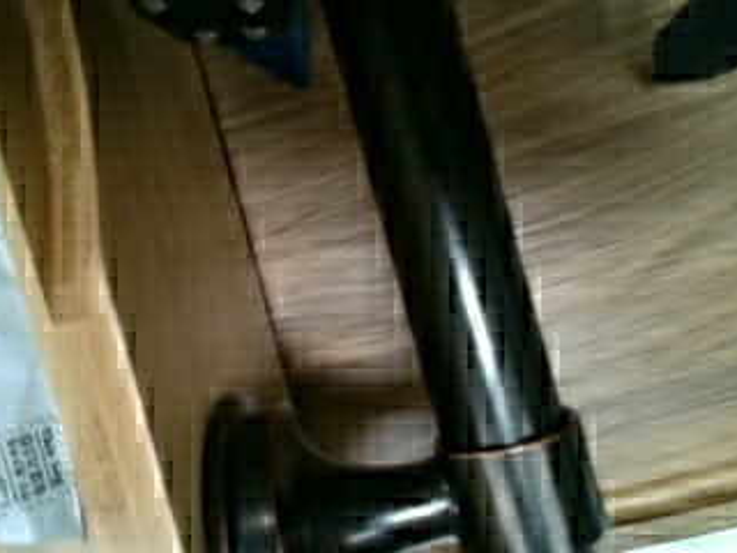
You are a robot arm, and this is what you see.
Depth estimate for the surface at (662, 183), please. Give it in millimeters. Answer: Approximately 186 millimeters
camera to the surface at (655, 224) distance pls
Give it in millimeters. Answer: Approximately 187 millimeters
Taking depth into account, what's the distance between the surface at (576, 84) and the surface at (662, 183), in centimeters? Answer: Approximately 3.4 centimeters
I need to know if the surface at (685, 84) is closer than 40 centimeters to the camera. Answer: Yep
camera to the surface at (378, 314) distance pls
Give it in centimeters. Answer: Approximately 19.4 centimeters
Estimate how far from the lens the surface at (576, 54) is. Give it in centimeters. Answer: Approximately 18.6 centimeters
